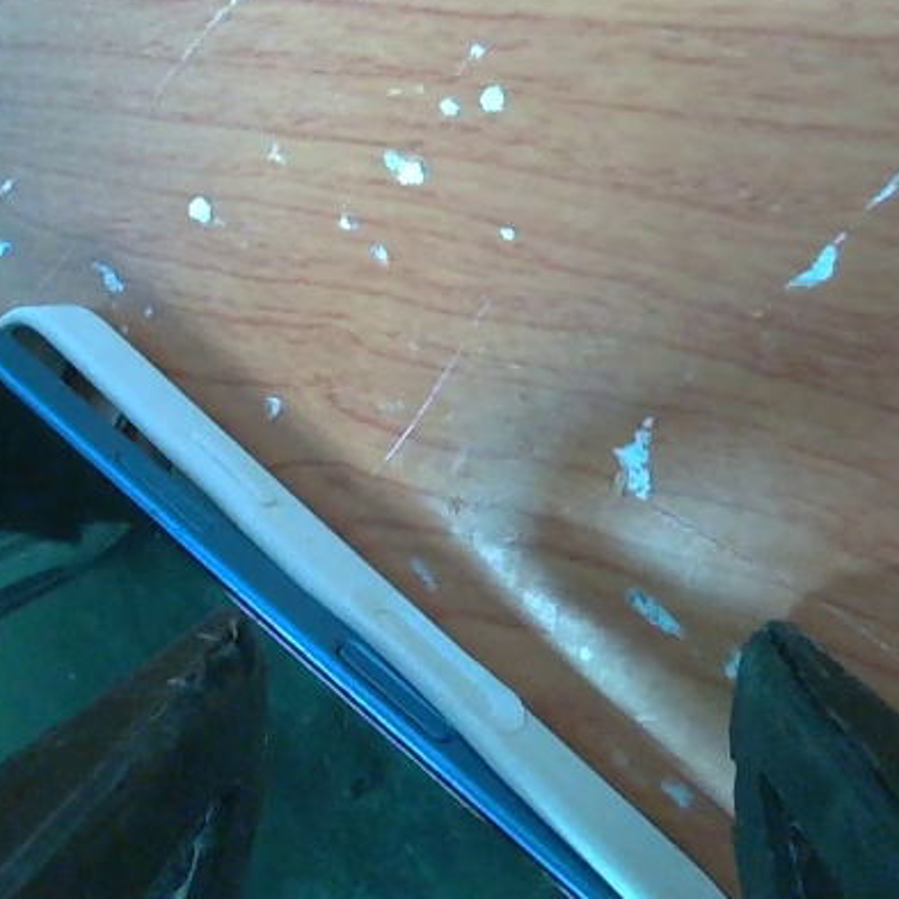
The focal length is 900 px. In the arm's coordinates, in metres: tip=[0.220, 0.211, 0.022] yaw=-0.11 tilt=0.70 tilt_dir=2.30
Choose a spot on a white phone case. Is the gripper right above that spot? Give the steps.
White phone case: pixel (579, 806)
Where the gripper would land: (579, 608)
Error right in the image ≈ 0.003 m
Error up in the image ≈ -0.021 m
Image right, in the arm's axes = (cos(yaw), sin(yaw)) = (cos(-0.11), sin(-0.11)) = (0.994, -0.110)
Image up, in the arm's axes = (-sin(yaw), cos(yaw)) = (0.110, 0.994)
Move = error right × image right + error up × image up = 0.003 × (0.994, -0.110) + (-0.021) × (0.110, 0.994) = (0.001, -0.021) m
Goal = tip + move = (0.220, 0.211) + (0.001, -0.021) = (0.221, 0.190) m
Distance to move = √(0.001² + (-0.021)²) = 0.021 m
Lined up (within 0.02 m)? 0.021 ≥ 0.02, so no
